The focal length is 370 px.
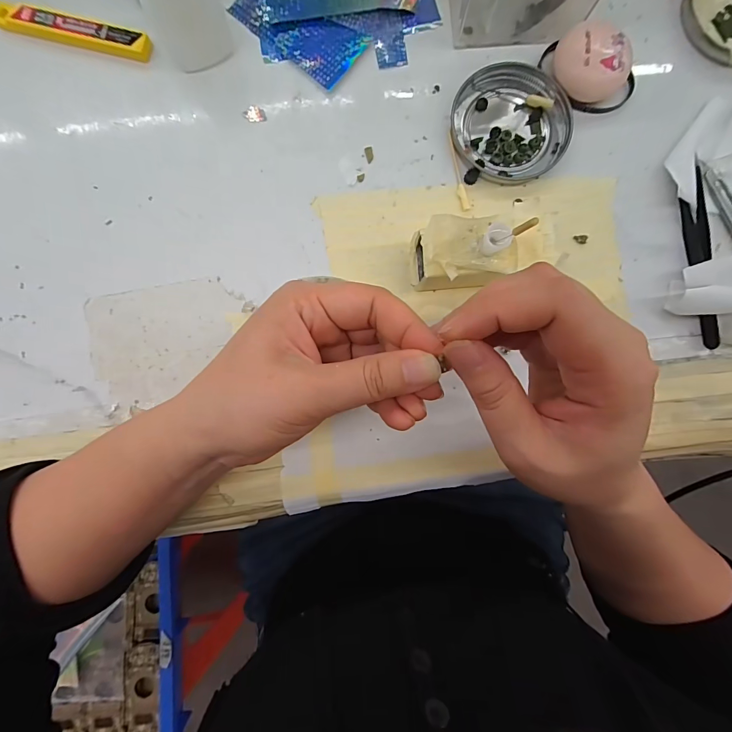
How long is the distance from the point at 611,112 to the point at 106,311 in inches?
14.56

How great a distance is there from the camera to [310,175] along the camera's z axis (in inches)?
9.90

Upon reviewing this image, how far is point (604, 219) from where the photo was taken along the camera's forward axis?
251mm

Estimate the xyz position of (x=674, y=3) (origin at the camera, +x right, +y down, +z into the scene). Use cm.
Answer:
(21.7, -25.4, 26.0)

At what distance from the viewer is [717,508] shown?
1.201m

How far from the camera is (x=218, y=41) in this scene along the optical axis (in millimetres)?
245

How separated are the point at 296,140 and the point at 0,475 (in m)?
0.261

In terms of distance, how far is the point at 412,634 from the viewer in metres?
0.214

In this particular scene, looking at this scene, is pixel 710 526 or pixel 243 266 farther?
pixel 710 526

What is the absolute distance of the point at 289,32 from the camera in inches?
9.97

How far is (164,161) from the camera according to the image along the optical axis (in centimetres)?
25.0

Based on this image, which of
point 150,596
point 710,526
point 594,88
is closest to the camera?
point 594,88

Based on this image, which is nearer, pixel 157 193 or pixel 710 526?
pixel 157 193

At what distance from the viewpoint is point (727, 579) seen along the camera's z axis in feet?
0.805

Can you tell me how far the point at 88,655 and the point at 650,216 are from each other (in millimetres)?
779

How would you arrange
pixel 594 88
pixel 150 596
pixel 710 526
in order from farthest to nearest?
pixel 710 526 > pixel 150 596 > pixel 594 88

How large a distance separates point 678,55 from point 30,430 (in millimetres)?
508

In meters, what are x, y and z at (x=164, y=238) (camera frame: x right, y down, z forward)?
(-0.135, -0.086, 0.249)

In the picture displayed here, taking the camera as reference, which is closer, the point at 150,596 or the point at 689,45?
the point at 689,45

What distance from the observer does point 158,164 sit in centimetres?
25.0

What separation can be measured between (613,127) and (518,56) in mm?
82

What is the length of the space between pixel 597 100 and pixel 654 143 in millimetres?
51

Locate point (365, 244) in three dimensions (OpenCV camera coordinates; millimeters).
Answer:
(-1, -82, 249)
